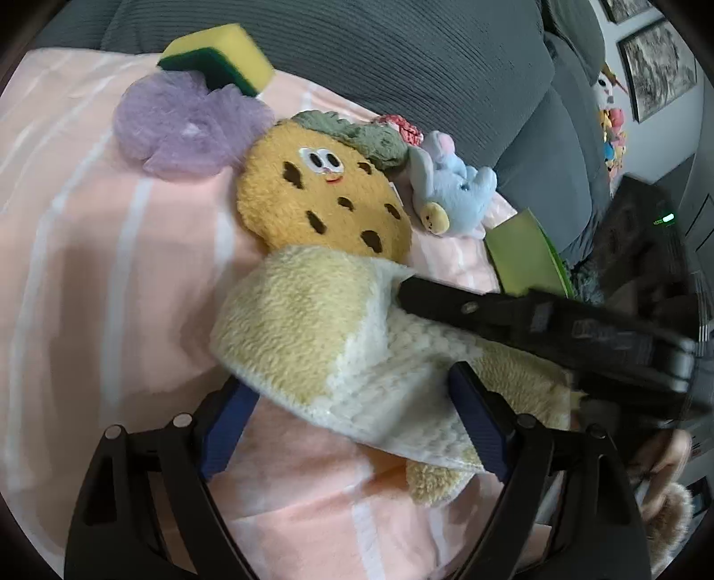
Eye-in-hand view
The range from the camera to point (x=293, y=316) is 9.3 cm.
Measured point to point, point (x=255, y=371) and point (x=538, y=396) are 11.9 cm apart.
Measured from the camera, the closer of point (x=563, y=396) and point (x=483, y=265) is point (x=563, y=396).
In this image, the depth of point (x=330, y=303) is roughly 9.9 cm.
